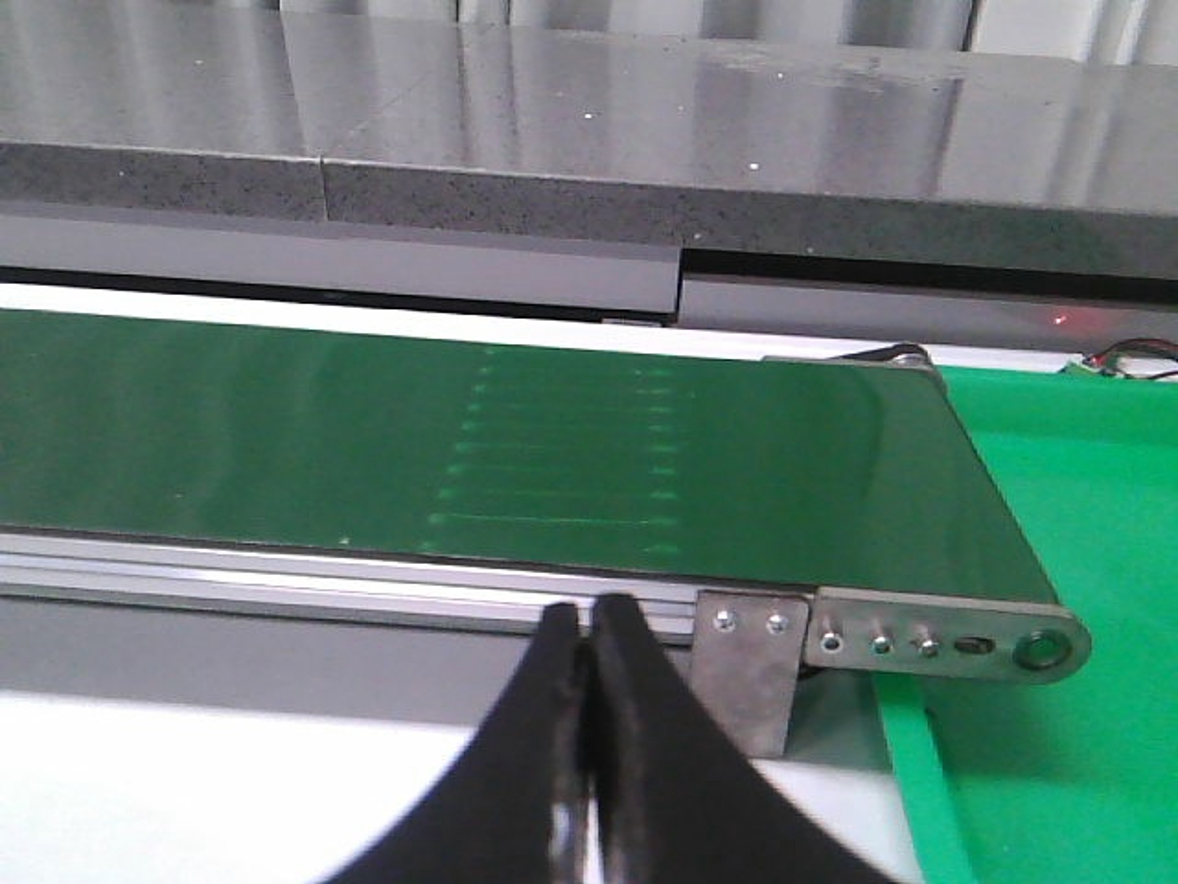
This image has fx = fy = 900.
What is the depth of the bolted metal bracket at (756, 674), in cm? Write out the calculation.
True span ≈ 3.3 cm
Edge pixels: (690, 668), (796, 678)
Span in pixels = √((796 - 690)² + (678 - 668)²) = 106 px
Distance from the camera = focal length × true span / span in pixels = 900 × 3.3 / 106 = 28.0 cm
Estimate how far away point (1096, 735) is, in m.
0.31
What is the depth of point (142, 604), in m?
0.30
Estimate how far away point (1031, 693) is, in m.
0.33
